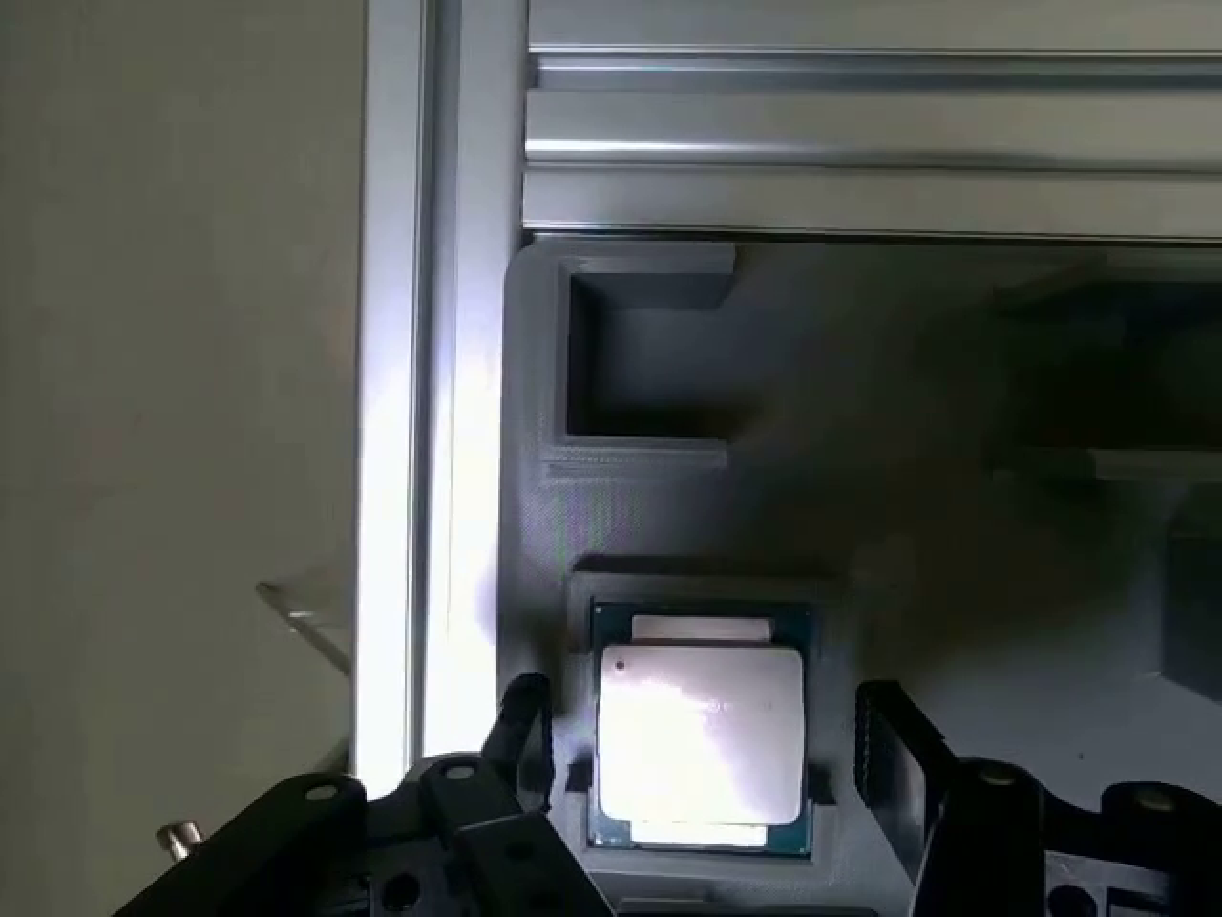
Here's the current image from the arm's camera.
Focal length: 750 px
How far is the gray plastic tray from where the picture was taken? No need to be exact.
Roughly 16 centimeters from the viewpoint.
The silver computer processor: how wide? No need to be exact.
4 centimeters or so.
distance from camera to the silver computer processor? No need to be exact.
Approximately 15 centimeters.
